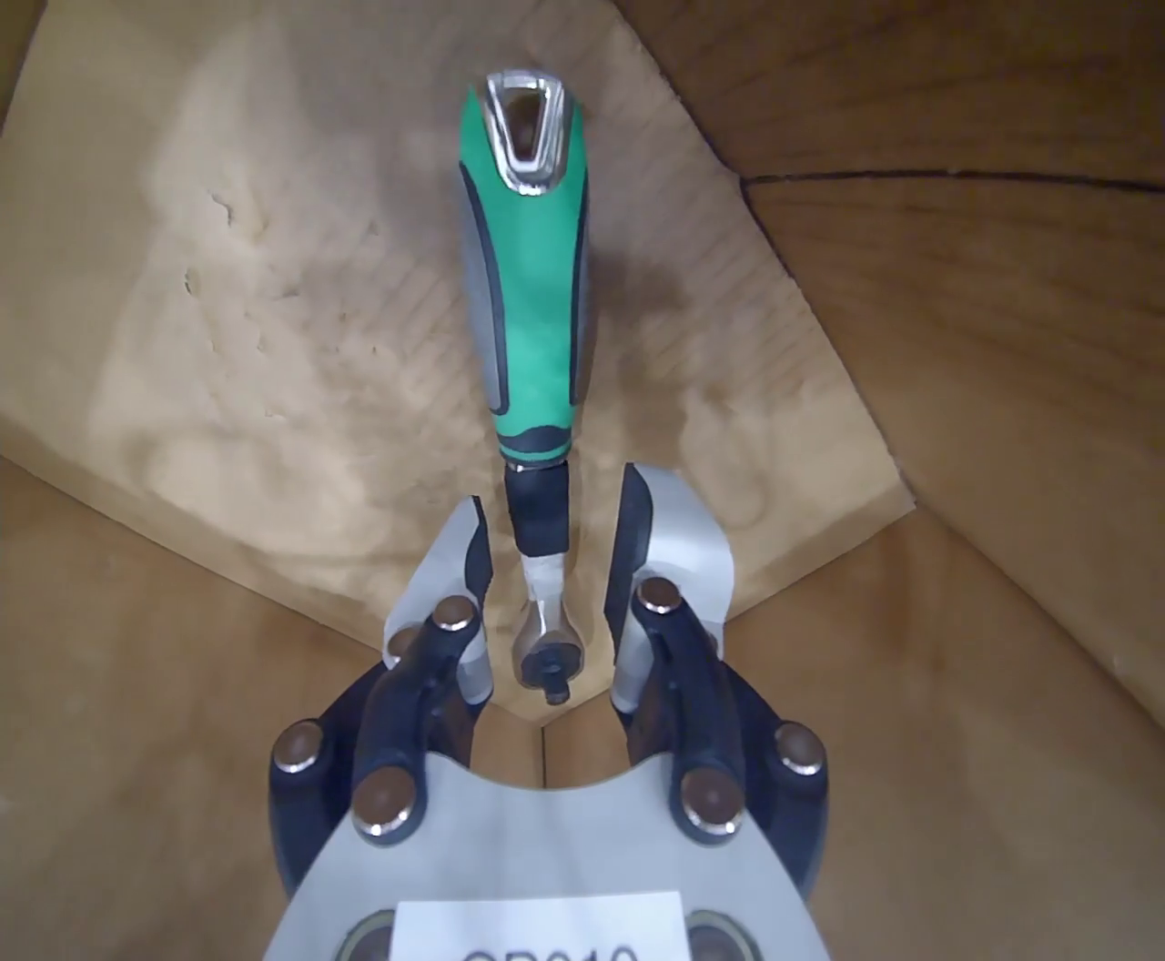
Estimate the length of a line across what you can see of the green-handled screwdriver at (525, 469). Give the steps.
True size ≈ 18.2 cm
Edge pixels: (523, 69), (527, 686)
Apparent size = sqrt((527 - 523)^2 + (686 - 69)^2) = 617 px
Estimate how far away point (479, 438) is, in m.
0.143
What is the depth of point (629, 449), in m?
0.148
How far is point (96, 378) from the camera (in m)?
0.123
